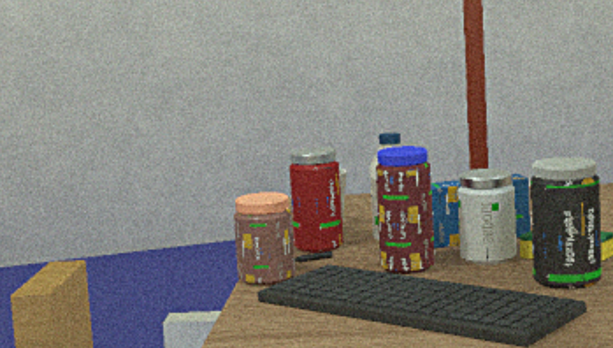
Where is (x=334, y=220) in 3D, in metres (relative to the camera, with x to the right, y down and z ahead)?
(0.038, 0.062, 1.662)

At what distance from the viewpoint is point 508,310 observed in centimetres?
130.1

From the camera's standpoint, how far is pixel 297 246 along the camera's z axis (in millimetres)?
1675

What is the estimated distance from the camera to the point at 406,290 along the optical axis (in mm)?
1399

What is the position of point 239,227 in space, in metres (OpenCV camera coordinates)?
(-0.081, 0.065, 1.518)

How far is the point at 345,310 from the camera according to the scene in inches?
54.02

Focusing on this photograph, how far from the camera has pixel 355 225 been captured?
5.933 feet

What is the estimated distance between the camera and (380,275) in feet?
4.829

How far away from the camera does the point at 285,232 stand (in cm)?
151.8

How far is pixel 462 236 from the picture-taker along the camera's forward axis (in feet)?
5.115

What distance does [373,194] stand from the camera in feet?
5.609

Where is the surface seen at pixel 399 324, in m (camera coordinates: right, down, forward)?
(0.100, 0.161, 1.327)
